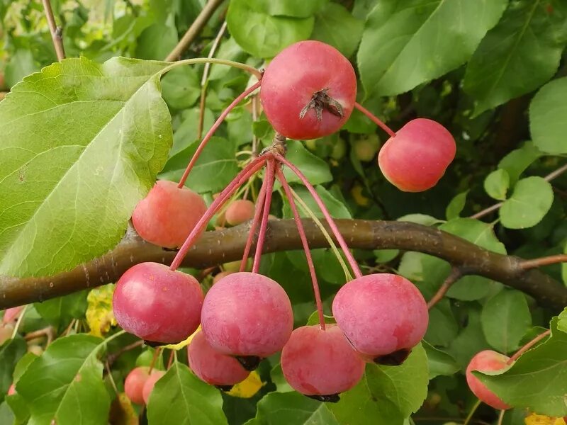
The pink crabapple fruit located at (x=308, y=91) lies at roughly 7.4 inches from the camera.
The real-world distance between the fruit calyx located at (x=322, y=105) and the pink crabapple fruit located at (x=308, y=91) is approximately 0.2 inches.
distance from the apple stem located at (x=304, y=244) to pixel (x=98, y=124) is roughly 2.5 inches
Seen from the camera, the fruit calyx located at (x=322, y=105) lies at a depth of 7.5 inches.
